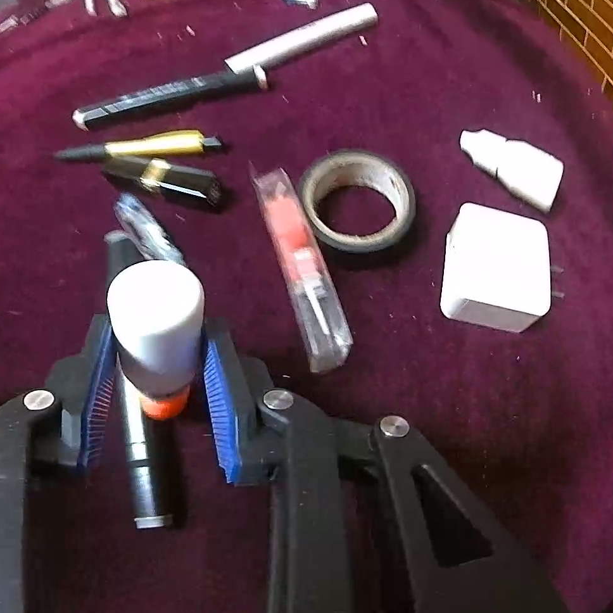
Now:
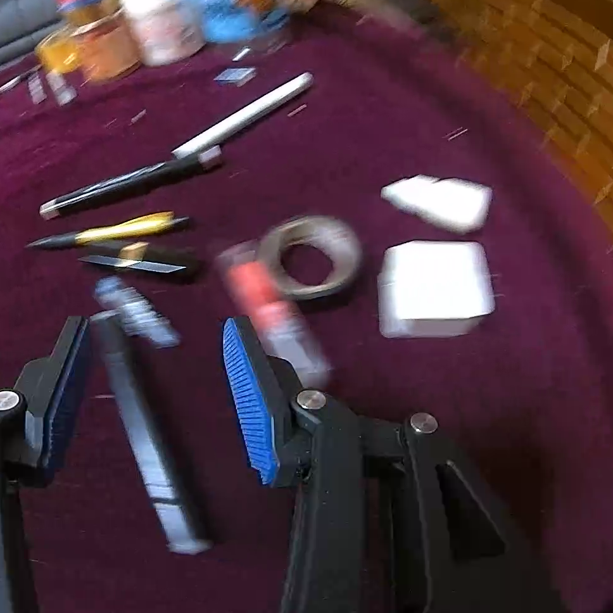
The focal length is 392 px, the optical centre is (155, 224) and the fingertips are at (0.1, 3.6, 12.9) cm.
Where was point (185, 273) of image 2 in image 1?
[212, 201]
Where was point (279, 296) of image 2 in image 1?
[311, 242]
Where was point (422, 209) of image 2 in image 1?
[489, 171]
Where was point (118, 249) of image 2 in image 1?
[143, 167]
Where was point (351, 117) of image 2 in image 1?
[418, 57]
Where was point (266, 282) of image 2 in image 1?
[300, 224]
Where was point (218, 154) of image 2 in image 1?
[267, 77]
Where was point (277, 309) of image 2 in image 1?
[307, 258]
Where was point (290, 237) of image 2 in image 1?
[336, 176]
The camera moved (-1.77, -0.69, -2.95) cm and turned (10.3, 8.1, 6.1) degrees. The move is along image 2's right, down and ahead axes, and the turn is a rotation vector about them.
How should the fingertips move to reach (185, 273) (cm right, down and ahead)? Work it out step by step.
Match in image 1: (212, 201)
Lens distortion: small
Corrected for the turn = (212, 201) rotated by (-10.3, -8.1, -6.1) degrees = (157, 269)
Shift in x = 157 - 185 = -28 px
Pixels from centre = 157 - 155 = 2 px
Depth = (focal length * move right - pixels from centre * move ahead) / shift = (392 * (-1.77) - 2 * (-2.95)) / (-28) = (-693.84 - (-5.9)) / (-28) = -687.94 / (-28) = 24.6 cm
Right of the camera = (x - centre x) * depth / focal length = (185 - 155) * 24.6 / 392 = 1.9 cm
Down from the camera = (y - centre y) * depth / focal length = (273 - 224) * 24.6 / 392 = 3.1 cm
Offset = (right, down, depth) - fingertips = (1.9, 3.1, 24.6) - (0.1, 3.6, 12.9) = (1.8, -0.5, 11.7) cm
Between the fingers? no
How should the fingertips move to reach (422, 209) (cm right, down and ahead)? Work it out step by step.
Match in image 1: (489, 171)
Lens distortion: too large to triangulate
Depth by eye ≈ 20.6 cm
Right of the camera ≈ 17.0 cm
Down from the camera ≈ -0.9 cm
Offset = (right, down, depth) - fingertips = (17.0, -0.9, 20.6) - (0.1, 3.6, 12.9) = (16.9, -4.5, 7.7) cm
Between the fingers? no
